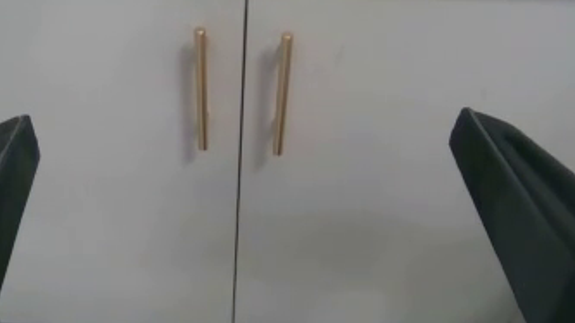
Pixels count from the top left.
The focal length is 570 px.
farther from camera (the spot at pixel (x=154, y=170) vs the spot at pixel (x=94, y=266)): spot at pixel (x=94, y=266)
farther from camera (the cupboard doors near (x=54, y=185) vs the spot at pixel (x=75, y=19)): cupboard doors near (x=54, y=185)
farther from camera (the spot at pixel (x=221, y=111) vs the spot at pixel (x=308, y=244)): spot at pixel (x=308, y=244)
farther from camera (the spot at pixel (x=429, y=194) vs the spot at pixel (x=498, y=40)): spot at pixel (x=429, y=194)
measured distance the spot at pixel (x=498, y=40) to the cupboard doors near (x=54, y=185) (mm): 530
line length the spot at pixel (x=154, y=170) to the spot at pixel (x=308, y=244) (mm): 236
